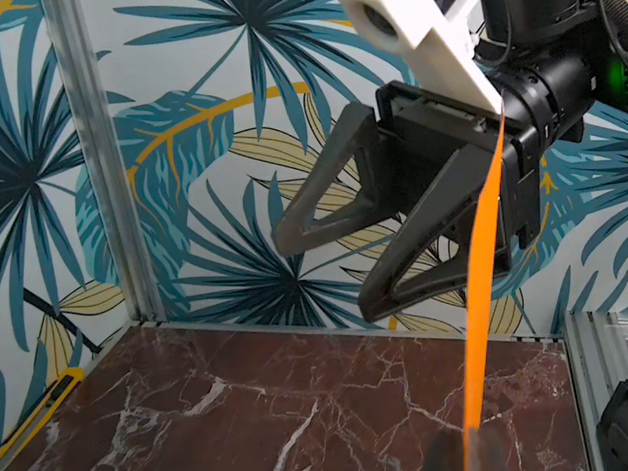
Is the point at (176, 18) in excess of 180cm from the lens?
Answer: No.
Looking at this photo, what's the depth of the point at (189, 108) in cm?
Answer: 83.1cm.
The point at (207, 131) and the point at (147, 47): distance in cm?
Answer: 13.6cm.
